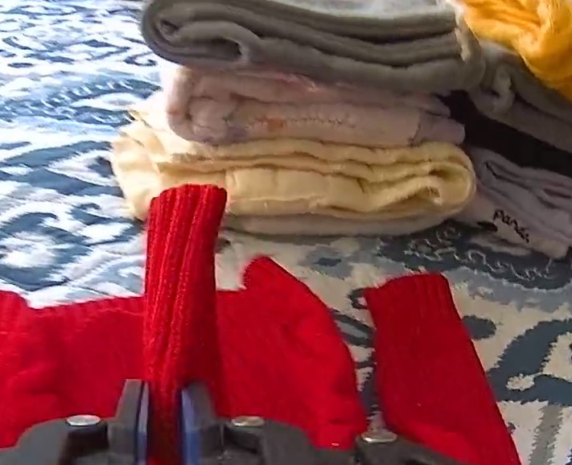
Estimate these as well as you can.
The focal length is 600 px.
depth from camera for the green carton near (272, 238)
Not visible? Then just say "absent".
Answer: absent
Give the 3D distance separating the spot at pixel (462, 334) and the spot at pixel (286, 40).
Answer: Close to 22.3 cm.
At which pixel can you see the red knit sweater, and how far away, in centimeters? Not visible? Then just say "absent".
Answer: (72, 357), 28.6 cm
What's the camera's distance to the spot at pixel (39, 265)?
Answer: Estimated at 36.9 cm.
